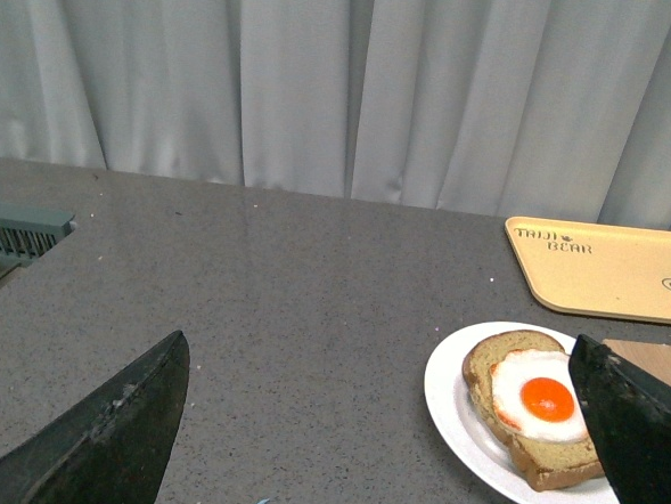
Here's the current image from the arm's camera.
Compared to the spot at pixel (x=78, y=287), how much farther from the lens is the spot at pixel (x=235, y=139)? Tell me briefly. The spot at pixel (x=235, y=139) is 0.226 meters farther back.
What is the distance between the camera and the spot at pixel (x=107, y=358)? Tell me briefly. Depth: 0.434 meters.
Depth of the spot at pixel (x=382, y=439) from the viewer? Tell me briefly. Close to 0.373 meters.
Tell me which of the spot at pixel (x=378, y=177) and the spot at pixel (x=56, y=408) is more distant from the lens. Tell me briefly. the spot at pixel (x=378, y=177)
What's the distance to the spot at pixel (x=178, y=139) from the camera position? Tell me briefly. That's 0.756 meters.
